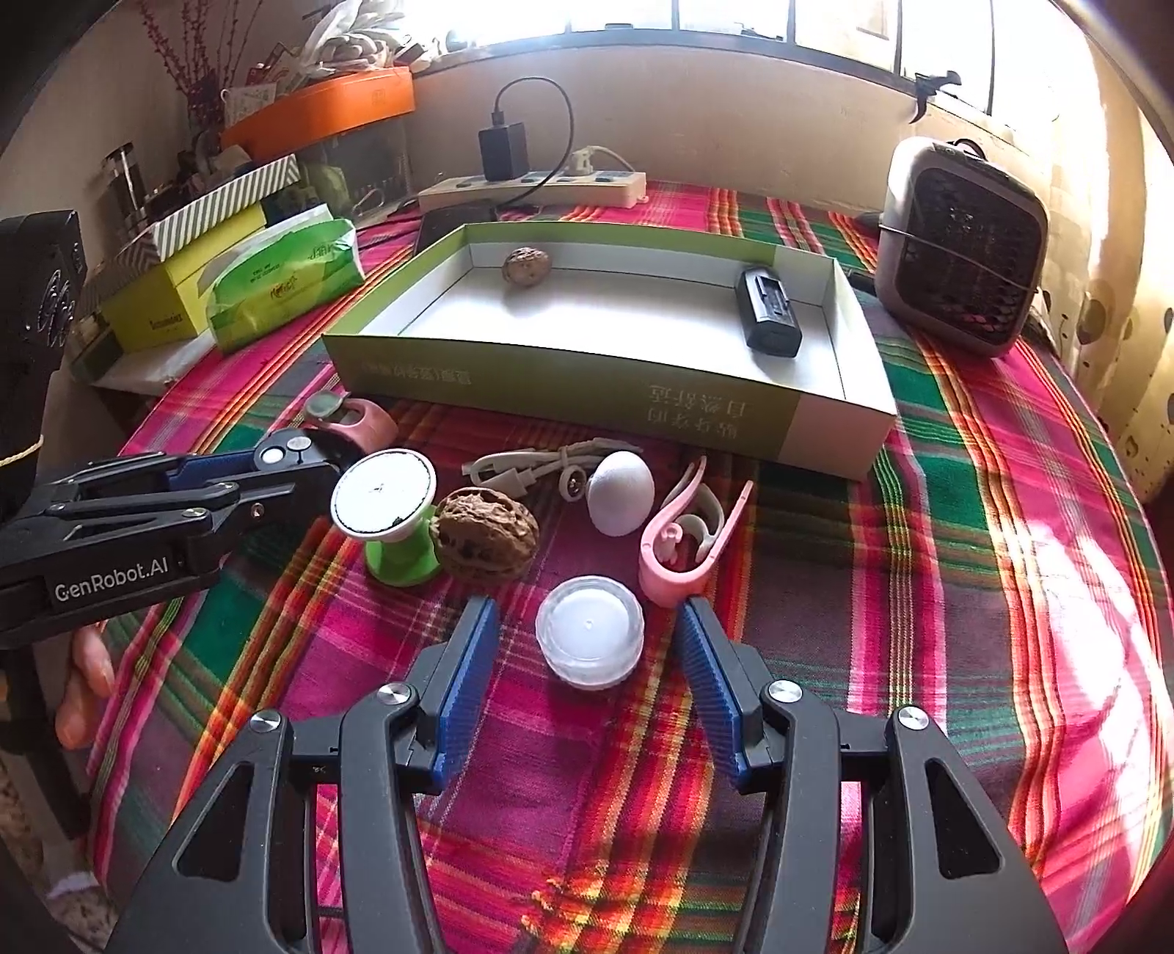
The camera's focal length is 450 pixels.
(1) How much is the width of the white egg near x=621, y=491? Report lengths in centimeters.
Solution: Roughly 2.1 cm.
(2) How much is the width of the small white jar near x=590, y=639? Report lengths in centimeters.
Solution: Roughly 2.7 cm.
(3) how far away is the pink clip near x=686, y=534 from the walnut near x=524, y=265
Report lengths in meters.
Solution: Looks like 0.189 m.
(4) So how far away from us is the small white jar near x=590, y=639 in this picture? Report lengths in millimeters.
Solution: Roughly 107 mm from the viewpoint.
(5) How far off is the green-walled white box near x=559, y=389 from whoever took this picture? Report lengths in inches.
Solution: Around 6.5 in.
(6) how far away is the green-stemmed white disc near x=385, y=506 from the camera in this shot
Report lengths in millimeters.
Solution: It's roughly 119 mm from the lens.
